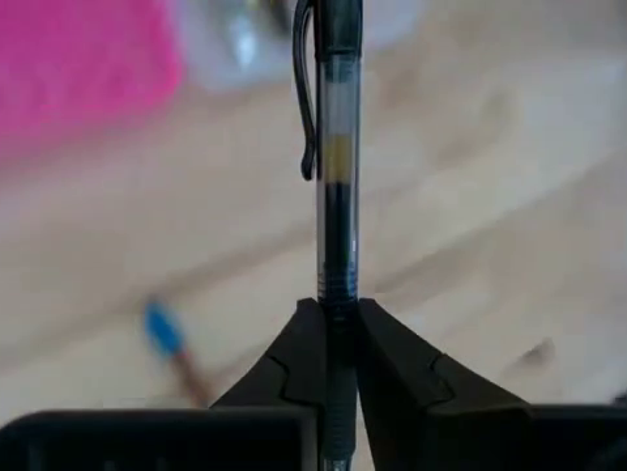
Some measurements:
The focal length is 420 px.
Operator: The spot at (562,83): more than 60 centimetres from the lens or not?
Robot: No.
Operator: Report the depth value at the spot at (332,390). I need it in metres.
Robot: 0.094 metres.
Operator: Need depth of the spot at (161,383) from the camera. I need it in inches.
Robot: 7.9 inches.
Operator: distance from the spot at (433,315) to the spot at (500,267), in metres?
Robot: 0.067 metres.
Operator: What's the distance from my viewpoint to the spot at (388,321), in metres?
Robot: 0.091 metres.
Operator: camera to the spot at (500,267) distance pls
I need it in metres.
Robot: 0.297 metres.
